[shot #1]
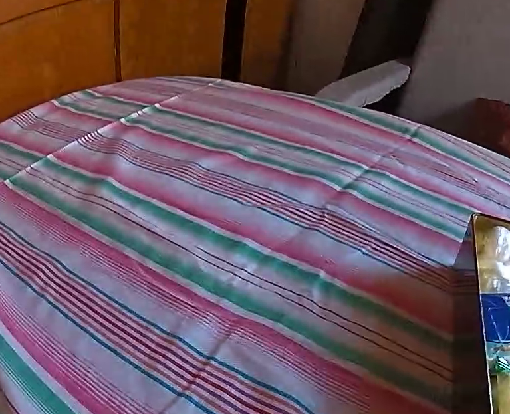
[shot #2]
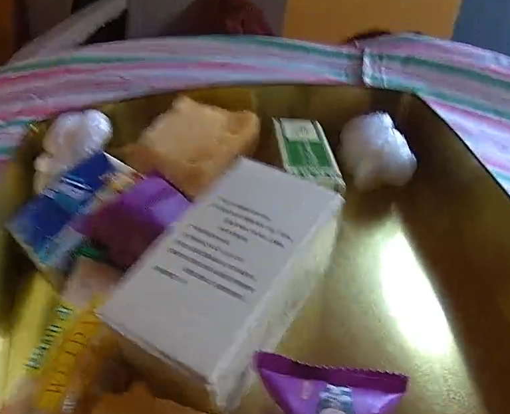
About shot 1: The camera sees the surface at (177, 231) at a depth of 336 mm.
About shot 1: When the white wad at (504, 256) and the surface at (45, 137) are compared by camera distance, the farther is the surface at (45, 137).
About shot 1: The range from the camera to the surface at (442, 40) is 910 mm.
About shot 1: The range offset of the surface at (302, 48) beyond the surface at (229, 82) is 721 mm.
